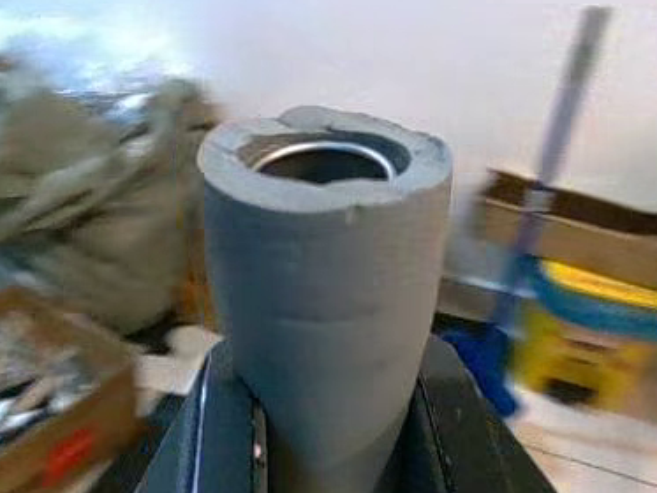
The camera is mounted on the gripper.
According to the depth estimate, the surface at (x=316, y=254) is 0.07 meters from the camera.
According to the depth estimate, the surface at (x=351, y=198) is 0.06 meters from the camera.
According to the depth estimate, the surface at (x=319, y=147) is 0.08 meters from the camera.
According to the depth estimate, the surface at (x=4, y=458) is 0.92 meters from the camera.
